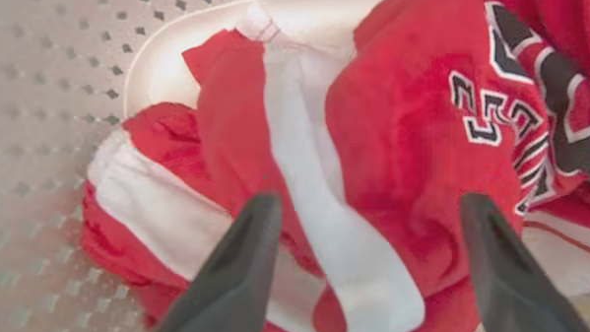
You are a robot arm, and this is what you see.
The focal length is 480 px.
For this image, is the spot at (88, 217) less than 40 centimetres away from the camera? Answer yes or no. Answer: yes
